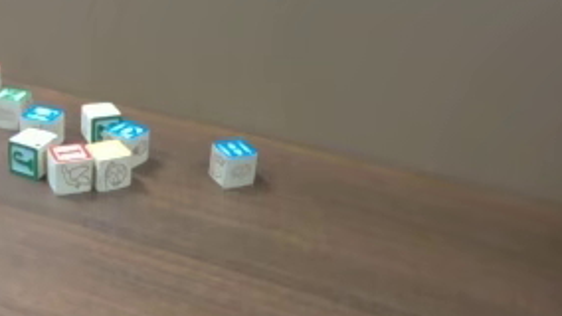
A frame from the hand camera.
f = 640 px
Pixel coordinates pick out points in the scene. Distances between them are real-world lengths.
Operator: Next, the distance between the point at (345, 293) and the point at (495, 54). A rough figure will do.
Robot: approximately 0.28 metres
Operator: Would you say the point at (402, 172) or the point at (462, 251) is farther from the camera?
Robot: the point at (402, 172)
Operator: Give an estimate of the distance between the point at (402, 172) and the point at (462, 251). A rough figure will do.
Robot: approximately 0.13 metres
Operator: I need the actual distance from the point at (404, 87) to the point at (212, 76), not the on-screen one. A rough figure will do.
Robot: approximately 0.19 metres
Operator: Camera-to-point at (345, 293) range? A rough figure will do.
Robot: approximately 0.43 metres
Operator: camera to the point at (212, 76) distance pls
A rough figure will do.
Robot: approximately 0.65 metres
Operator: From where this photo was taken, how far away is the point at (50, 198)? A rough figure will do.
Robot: approximately 0.48 metres
